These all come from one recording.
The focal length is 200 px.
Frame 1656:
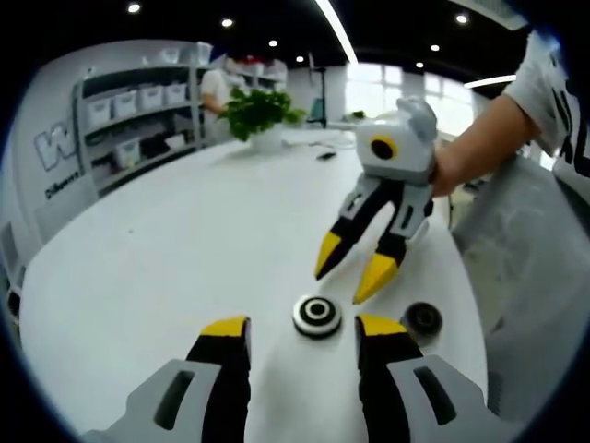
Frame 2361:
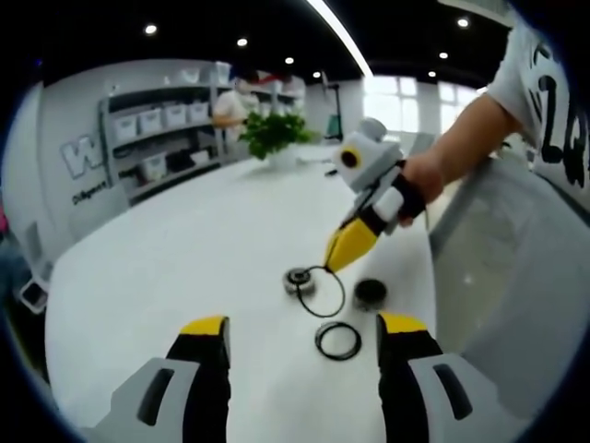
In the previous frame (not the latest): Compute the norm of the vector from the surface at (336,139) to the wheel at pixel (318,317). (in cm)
110.7
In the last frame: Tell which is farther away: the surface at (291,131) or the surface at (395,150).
surface at (291,131)
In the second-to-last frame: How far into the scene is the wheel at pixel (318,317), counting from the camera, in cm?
14.6
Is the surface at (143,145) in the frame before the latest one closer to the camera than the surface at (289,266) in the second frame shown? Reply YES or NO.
NO
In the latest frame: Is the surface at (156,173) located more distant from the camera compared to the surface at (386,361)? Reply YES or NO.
YES
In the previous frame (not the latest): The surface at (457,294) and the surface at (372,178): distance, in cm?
17.5
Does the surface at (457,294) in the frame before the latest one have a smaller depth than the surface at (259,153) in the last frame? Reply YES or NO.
YES
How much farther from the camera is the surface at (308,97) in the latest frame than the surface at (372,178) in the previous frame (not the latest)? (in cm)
411.0
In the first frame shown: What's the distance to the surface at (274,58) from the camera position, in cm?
295.1
